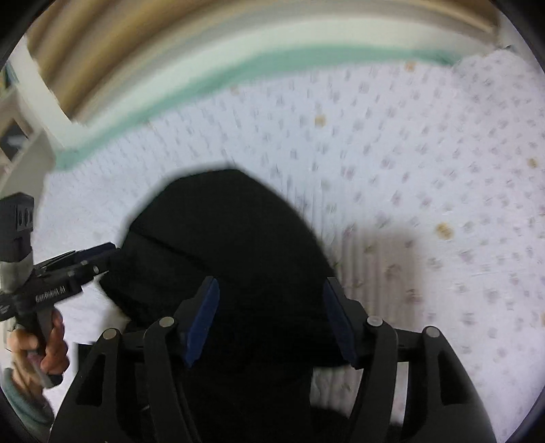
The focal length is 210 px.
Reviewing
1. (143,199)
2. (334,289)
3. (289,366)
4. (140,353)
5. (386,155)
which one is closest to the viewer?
(140,353)

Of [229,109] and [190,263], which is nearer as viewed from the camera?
[190,263]

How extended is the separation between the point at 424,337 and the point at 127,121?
0.712 meters

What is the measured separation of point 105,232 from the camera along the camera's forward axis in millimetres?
308

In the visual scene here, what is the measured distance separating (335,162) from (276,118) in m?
0.117

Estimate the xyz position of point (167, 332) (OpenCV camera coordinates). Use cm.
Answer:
(-4.2, 4.2, 7.0)

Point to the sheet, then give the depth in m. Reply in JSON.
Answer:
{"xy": [408, 170], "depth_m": 0.183}

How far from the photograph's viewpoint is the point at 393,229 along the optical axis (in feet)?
0.558

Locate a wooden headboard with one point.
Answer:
(136, 34)

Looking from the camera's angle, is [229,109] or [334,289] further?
[229,109]

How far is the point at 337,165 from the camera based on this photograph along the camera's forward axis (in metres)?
0.215

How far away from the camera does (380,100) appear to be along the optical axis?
21.9cm

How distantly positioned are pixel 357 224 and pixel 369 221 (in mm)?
12

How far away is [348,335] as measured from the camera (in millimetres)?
75

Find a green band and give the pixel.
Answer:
(204, 85)

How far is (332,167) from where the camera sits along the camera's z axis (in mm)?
217

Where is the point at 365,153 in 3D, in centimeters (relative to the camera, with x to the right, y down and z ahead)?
(10.4, -8.3, 20.8)

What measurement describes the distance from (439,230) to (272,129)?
238 mm

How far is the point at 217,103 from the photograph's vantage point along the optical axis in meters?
0.329

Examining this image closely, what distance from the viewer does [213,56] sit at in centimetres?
34.3
